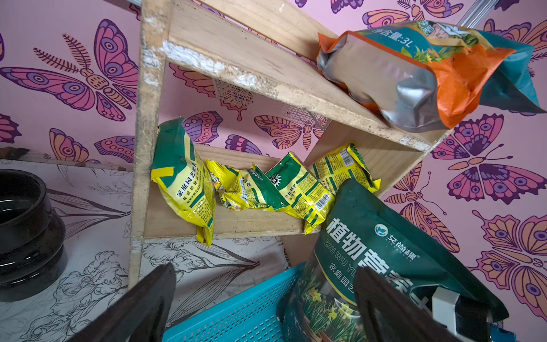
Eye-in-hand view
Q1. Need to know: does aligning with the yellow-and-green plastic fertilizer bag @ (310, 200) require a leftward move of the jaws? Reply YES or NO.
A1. NO

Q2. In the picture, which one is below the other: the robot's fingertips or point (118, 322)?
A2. point (118, 322)

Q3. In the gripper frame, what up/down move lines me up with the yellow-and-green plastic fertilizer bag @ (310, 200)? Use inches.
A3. 5.2 down

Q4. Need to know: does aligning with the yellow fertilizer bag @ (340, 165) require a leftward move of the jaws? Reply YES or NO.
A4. NO

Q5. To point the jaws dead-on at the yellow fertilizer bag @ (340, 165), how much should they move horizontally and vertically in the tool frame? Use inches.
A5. 6.3 right and 3.5 down

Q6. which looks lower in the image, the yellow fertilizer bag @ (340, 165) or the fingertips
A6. the fingertips

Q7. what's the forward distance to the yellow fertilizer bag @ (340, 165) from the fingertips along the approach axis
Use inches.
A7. 11.7

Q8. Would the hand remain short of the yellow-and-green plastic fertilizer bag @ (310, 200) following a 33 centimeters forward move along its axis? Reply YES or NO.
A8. NO

